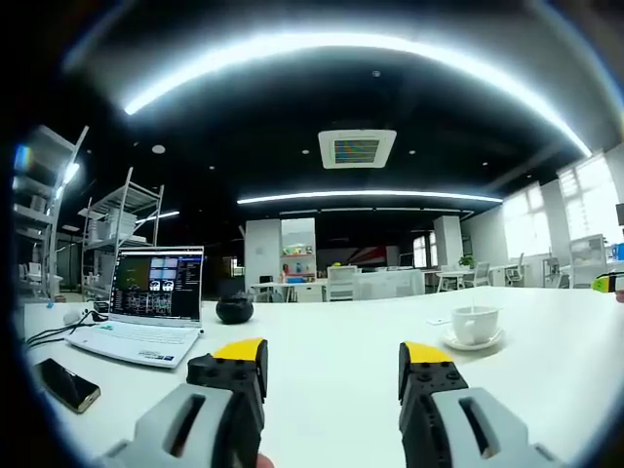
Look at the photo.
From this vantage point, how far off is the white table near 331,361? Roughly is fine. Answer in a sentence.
Looking through the camera, the white table near 331,361 is about 0.3 metres away.
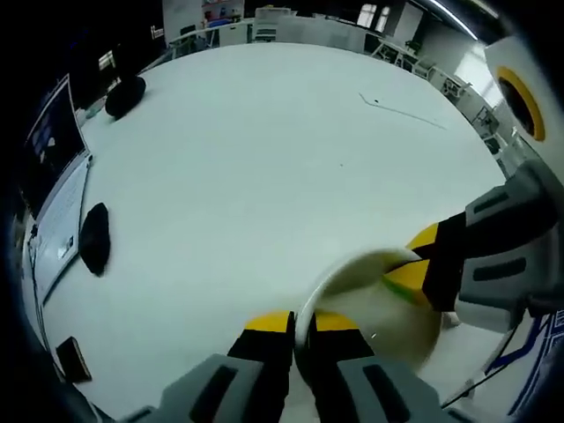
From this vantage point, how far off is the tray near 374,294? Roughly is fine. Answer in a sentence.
Looking through the camera, the tray near 374,294 is about 0.1 metres away.
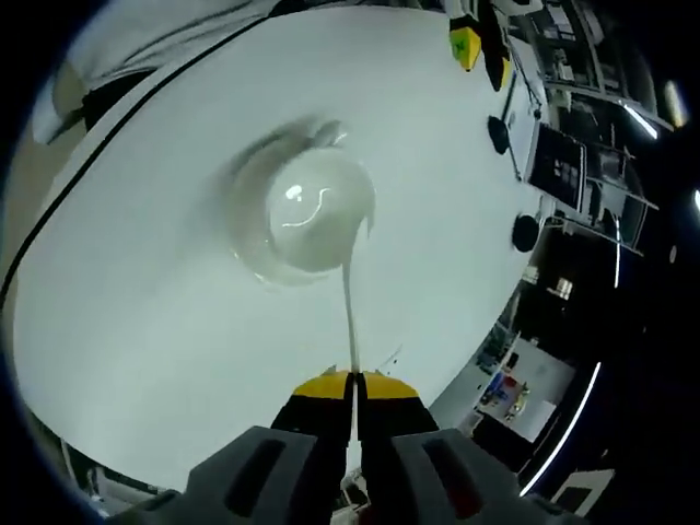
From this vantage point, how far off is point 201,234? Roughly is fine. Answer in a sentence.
Looking through the camera, point 201,234 is about 0.2 metres away.
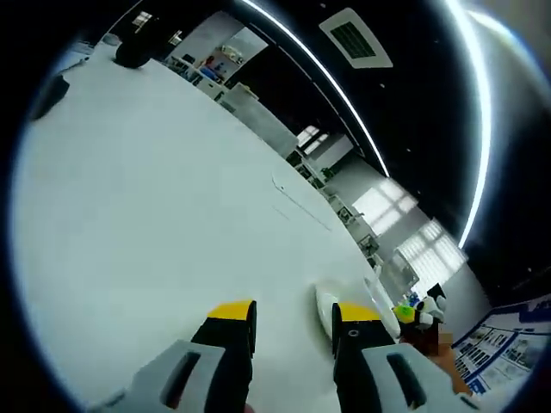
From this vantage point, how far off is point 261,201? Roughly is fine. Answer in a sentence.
Looking through the camera, point 261,201 is about 0.3 metres away.
